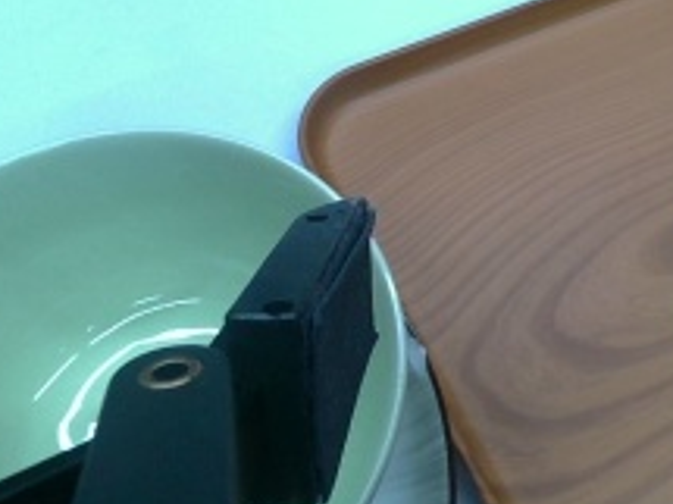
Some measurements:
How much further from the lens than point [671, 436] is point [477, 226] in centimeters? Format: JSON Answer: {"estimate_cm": 4}
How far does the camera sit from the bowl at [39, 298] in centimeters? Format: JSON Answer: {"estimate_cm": 19}
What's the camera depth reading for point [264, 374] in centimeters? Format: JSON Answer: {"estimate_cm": 8}
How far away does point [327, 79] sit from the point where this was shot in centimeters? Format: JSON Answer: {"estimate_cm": 25}
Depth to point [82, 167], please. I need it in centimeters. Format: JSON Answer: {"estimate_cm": 18}
